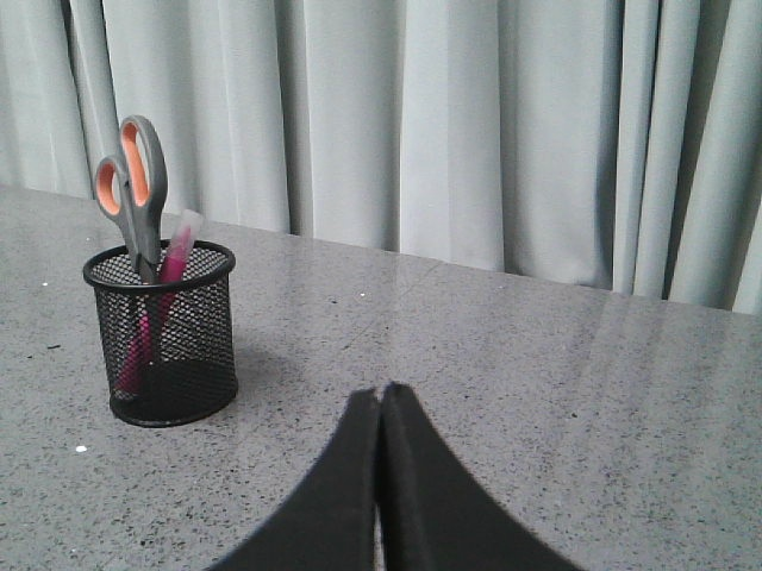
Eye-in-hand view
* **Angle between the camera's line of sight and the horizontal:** 22 deg
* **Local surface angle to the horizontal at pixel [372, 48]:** 89 deg
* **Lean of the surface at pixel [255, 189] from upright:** 2 deg
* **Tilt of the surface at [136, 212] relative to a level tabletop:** 69 deg
